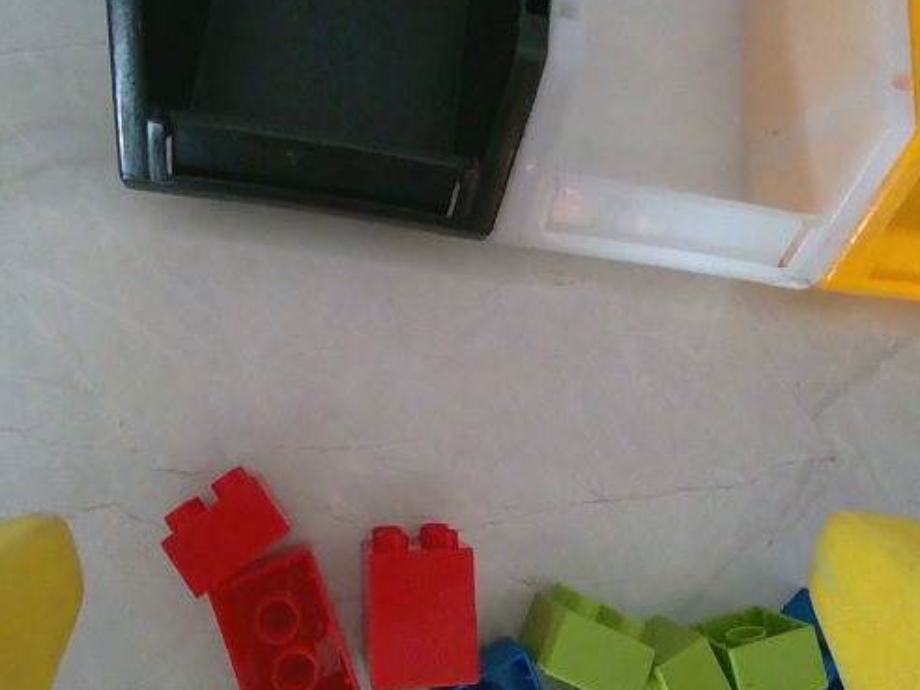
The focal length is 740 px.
To line up with the lime green brick at (584, 644), should the gripper slide right or left? Answer: right
From the viewpoint of the camera, is the red lego at (421, 610) to the right or left of the lime green brick at (584, 644)? Answer: left
